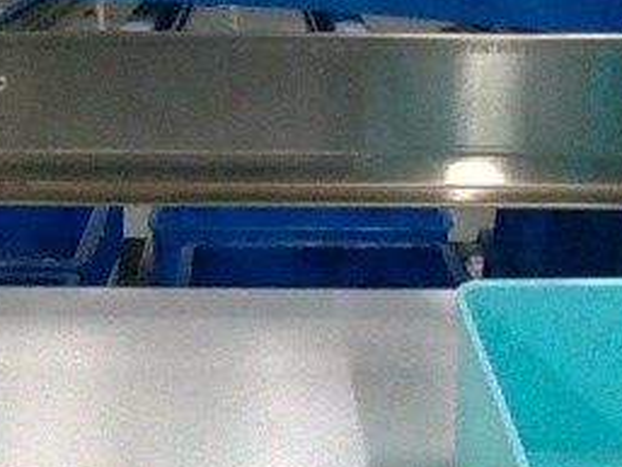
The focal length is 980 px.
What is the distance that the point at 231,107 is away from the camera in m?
0.524

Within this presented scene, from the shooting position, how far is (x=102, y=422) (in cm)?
50.0

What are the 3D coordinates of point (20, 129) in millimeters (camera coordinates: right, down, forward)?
(-156, -56, 516)

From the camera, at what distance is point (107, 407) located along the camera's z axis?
51.0 centimetres

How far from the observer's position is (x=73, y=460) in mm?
476

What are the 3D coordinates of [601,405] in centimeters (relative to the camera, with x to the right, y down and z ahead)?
(13.7, 8.2, 47.8)

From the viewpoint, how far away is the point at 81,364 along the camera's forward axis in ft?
1.781

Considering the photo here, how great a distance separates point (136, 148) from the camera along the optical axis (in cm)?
52.8

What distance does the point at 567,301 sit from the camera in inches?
17.63

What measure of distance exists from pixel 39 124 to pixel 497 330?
0.851ft

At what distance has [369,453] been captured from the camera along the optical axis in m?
0.485

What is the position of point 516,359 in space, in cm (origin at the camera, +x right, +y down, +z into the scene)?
(9.4, 5.8, 46.1)

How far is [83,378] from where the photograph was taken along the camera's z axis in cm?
53.2
